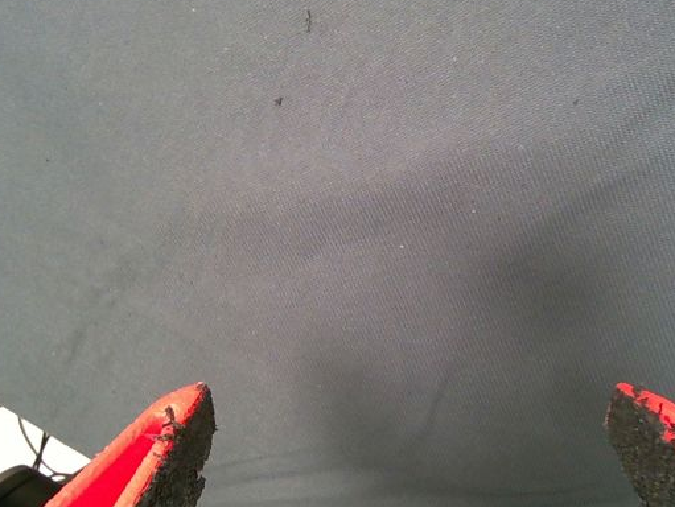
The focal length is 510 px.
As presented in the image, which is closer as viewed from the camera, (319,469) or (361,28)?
(361,28)

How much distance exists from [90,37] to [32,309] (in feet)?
0.321

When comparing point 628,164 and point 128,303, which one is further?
point 128,303

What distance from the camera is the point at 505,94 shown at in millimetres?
138

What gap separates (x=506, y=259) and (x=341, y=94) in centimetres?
6.7

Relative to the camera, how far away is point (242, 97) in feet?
0.510

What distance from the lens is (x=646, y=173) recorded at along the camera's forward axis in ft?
0.436

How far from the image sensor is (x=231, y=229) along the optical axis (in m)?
0.165

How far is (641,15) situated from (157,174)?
0.144m

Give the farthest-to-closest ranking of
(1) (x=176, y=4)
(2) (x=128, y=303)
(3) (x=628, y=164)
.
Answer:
1. (2) (x=128, y=303)
2. (1) (x=176, y=4)
3. (3) (x=628, y=164)

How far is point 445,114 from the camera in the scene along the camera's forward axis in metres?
0.142

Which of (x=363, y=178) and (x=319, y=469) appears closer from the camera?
(x=363, y=178)

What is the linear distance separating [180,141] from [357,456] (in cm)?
11.8

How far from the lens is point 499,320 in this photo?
0.491 feet

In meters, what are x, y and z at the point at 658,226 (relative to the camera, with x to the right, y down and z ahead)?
(0.088, -0.008, 0.135)

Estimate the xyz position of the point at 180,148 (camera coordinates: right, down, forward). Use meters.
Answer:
(-0.049, -0.032, 0.163)

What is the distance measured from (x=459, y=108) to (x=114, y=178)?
0.366 ft

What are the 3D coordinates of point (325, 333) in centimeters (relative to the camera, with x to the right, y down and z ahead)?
(-0.4, 2.6, 16.4)

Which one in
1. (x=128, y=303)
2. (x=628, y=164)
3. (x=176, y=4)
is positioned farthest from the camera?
(x=128, y=303)

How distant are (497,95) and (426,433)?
10.6 centimetres

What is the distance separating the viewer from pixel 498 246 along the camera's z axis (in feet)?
0.478

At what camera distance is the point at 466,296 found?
0.495 feet

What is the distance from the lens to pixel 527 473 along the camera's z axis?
0.157 m
